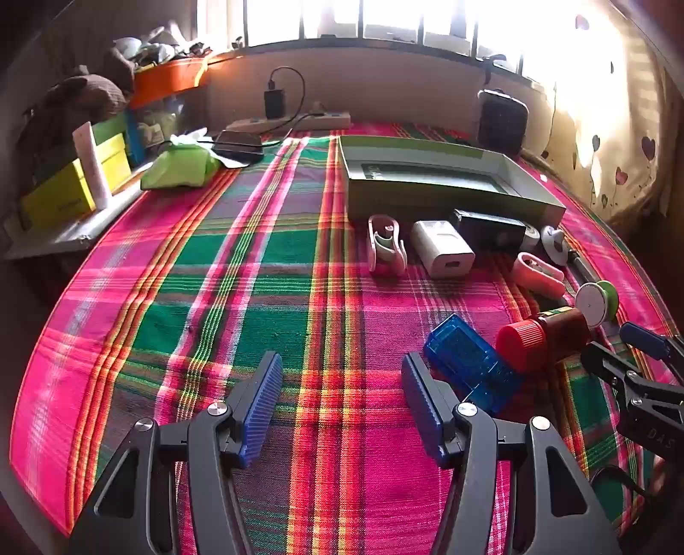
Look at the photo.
Input: Checking: how far is the blue case located at (470, 366) from my camera right now (cm)? No need to be exact.
Output: 11 centimetres
Input: what depth is pixel (343, 184) at
Use cm. No need to be exact.
Output: 23 centimetres
Input: farther from camera: pixel (150, 217) than pixel (430, 191)?
Output: Yes
Input: Identify whichever of pixel (440, 360) and pixel (372, 217) lies farther from the camera.
Output: Pixel (372, 217)
Input: pixel (316, 90) or pixel (204, 381) nearer to camera
Output: Pixel (204, 381)
Input: Please determine how far apart the blue case located at (470, 366) and pixel (343, 184) are. Use cm. No need to be exact.
Output: 19 centimetres
